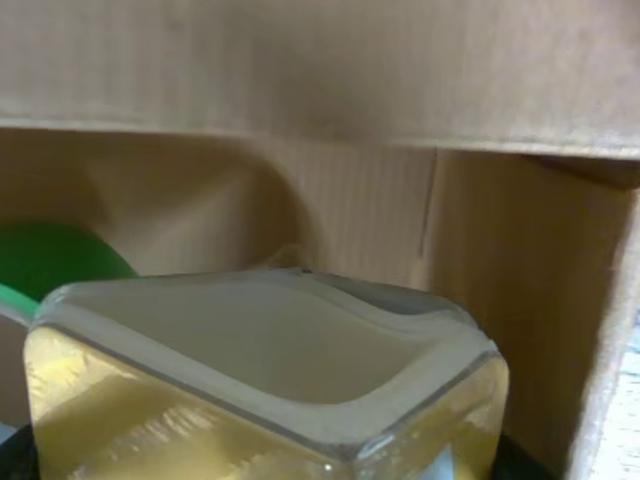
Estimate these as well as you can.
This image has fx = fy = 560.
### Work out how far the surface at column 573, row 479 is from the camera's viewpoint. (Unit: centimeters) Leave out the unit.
10.3

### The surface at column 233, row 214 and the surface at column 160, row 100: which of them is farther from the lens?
surface at column 233, row 214

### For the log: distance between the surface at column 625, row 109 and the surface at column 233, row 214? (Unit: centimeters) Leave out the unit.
12.3

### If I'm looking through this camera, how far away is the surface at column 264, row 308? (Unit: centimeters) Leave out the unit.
8.0

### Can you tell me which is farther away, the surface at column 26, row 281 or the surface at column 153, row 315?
surface at column 26, row 281

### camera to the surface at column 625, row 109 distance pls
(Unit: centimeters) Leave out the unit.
6.9

